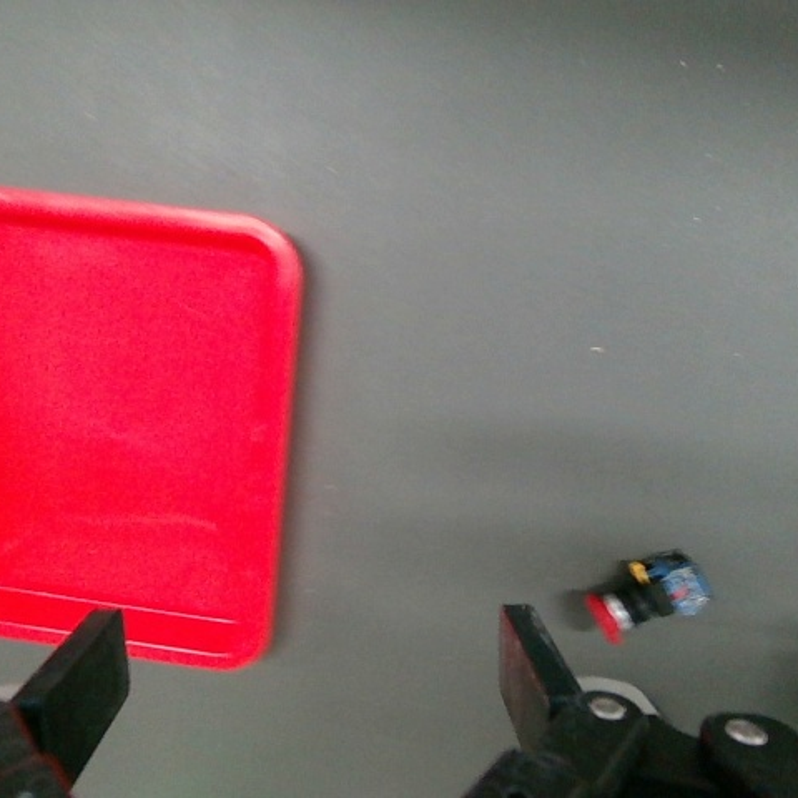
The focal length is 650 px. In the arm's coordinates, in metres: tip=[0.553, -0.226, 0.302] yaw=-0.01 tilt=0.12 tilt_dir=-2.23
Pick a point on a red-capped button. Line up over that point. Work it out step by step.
Red-capped button: at (652, 591)
Going straight down, the gripper lands at: (372, 414)
Offset right in the picture ≈ 0.197 m
Offset up in the picture ≈ -0.125 m
Picture right, in the arm's axes = (cos(yaw), sin(yaw)) = (cos(-0.01), sin(-0.01)) = (1.000, -0.010)
Picture up, in the arm's axes = (-sin(yaw), cos(yaw)) = (0.010, 1.000)
Move = offset right × picture right + offset up × picture up = 0.197 × (1.000, -0.010) + (-0.125) × (0.010, 1.000) = (0.196, -0.127) m
Goal = tip + move = (0.553, -0.226) + (0.196, -0.127) = (0.749, -0.353) m
Length of the move = √(0.196² + (-0.127)²) = 0.234 m
Lined up to begin with (within 0.02 m)? 0.234 ≥ 0.02, so no
